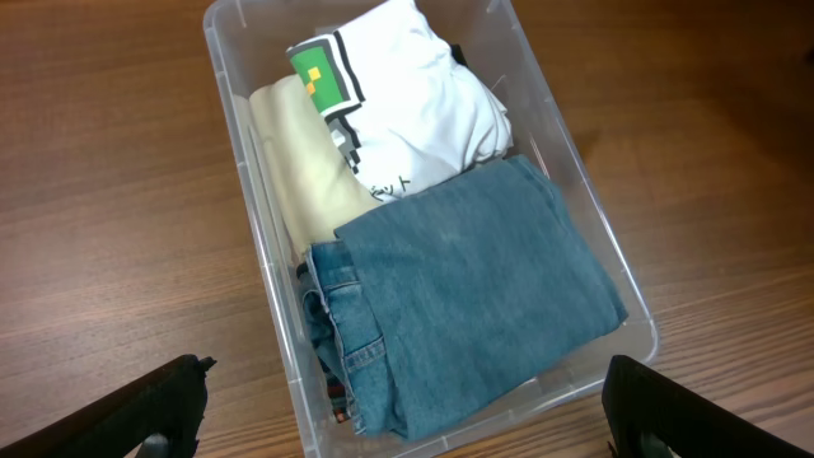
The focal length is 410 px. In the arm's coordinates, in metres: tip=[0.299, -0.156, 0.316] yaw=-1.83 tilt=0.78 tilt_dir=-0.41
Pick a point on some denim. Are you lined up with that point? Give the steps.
Denim: pixel (464, 285)
Where the gripper would land if lowered straight down: (364, 366)
Gap right in the picture: about 0.075 m
Gap up in the picture: about 0.061 m
Picture right, in the arm's axes = (cos(yaw), sin(yaw)) = (cos(-1.83), sin(-1.83)) = (-0.256, -0.967)
Picture up, in the arm's axes = (-sin(yaw), cos(yaw)) = (0.967, -0.256)
Move = gap right * picture right + gap up * picture up = 0.075 * (-0.256, -0.967) + 0.061 * (0.967, -0.256) = (0.040, -0.088) m
Target = tip + move = (0.299, -0.156) + (0.040, -0.088) = (0.339, -0.244) m
Length of the move = sqrt(0.040^2 + (-0.088)^2) = 0.097 m
Lined up (within 0.02 m)? 0.097 >= 0.02, so no
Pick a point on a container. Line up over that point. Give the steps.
Container: pixel (252, 27)
Where the gripper would land if lowered straight down: (364, 366)
Gap right in the picture: about -0.114 m
Gap up in the picture: about 0.289 m
Picture right, in the arm's axes = (cos(yaw), sin(yaw)) = (cos(-1.83), sin(-1.83)) = (-0.256, -0.967)
Picture up, in the arm's axes = (-sin(yaw), cos(yaw)) = (0.967, -0.256)
Move = gap right * picture right + gap up * picture up = -0.114 * (-0.256, -0.967) + 0.289 * (0.967, -0.256) = (0.309, 0.036) m
Target = tip + move = (0.299, -0.156) + (0.309, 0.036) = (0.608, -0.120) m
Length of the move = sqrt(0.309^2 + 0.036^2) = 0.311 m
Lined up before the move (within 0.02 m)? 0.311 >= 0.02, so no
